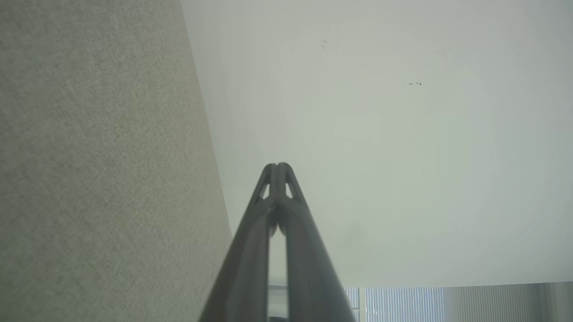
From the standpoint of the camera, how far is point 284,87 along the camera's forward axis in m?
0.59

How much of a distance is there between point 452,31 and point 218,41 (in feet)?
1.87

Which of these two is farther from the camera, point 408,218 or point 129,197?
point 408,218

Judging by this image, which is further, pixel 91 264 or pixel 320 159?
pixel 320 159

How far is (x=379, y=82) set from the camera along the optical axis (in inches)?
22.94

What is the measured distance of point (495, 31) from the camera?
502mm

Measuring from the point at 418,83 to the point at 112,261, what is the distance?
2.322 feet

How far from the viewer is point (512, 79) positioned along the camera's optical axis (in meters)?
0.57

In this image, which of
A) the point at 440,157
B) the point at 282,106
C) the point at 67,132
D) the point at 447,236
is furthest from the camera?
the point at 447,236

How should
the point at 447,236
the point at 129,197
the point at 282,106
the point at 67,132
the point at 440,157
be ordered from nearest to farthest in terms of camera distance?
the point at 67,132, the point at 129,197, the point at 282,106, the point at 440,157, the point at 447,236

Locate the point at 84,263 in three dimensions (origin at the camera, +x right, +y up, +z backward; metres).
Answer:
(-0.143, -0.078, -0.148)

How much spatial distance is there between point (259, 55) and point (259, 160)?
0.32m

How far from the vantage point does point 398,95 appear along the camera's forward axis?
1.976ft

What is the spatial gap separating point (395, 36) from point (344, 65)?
0.445ft

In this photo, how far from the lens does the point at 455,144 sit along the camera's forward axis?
27.00 inches

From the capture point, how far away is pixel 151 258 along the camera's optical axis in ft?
0.73

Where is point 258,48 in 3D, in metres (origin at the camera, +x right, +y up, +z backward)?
(-0.065, 0.259, -0.531)

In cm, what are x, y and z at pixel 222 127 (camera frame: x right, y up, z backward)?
(-18.6, 8.0, -65.2)

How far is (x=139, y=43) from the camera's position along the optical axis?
203 millimetres

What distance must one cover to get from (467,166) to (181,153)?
34.89 inches

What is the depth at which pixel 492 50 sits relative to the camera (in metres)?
0.53

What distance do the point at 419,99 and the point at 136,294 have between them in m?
0.72
